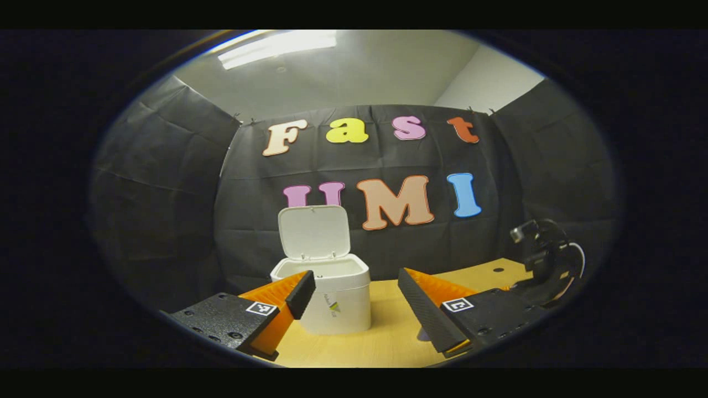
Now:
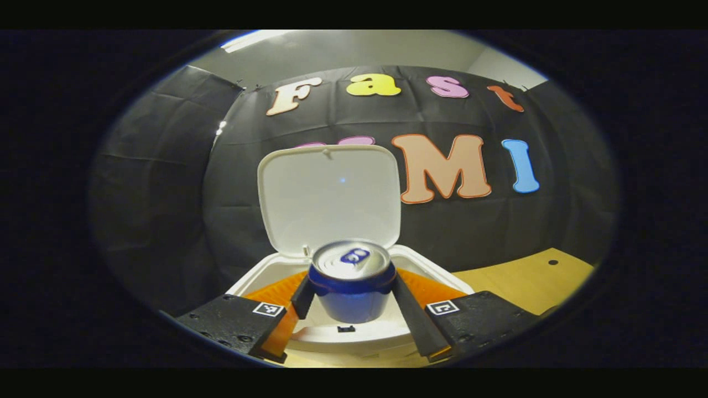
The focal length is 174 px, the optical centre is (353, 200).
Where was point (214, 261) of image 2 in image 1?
[220, 272]
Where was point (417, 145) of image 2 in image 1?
[375, 187]
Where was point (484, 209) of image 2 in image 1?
[430, 231]
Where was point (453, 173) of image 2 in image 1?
[401, 207]
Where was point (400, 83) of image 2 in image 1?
[369, 127]
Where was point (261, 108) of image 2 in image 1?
[257, 146]
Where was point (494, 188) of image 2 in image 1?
[437, 216]
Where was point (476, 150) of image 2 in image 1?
[421, 187]
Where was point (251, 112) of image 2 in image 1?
[249, 148]
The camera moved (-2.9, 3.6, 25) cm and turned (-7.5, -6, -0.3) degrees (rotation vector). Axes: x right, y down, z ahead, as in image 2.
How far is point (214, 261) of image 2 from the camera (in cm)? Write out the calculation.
In image 1: (220, 272)
Lens distortion: too large to triangulate
Estimated depth ≈ 58.3 cm
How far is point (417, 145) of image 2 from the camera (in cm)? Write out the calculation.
In image 1: (375, 187)
Lens distortion: too large to triangulate
Estimated depth ≈ 53.7 cm
